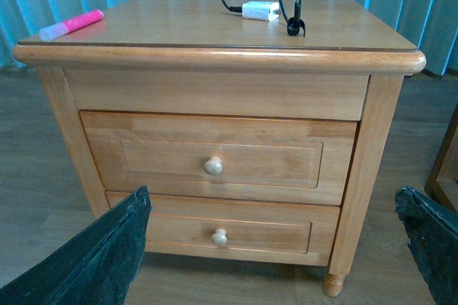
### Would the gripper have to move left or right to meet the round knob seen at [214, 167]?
Left

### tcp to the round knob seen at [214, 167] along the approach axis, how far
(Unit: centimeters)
Approx. 25.7cm

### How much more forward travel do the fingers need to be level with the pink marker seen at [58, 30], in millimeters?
Approx. 316mm

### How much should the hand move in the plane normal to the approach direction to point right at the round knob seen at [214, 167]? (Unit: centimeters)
Left: 5.0cm; down: 18.9cm

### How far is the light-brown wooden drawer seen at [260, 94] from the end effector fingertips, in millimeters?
Approx. 277mm

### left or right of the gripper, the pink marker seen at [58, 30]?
Left

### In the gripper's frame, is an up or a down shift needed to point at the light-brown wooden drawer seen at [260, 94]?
Down

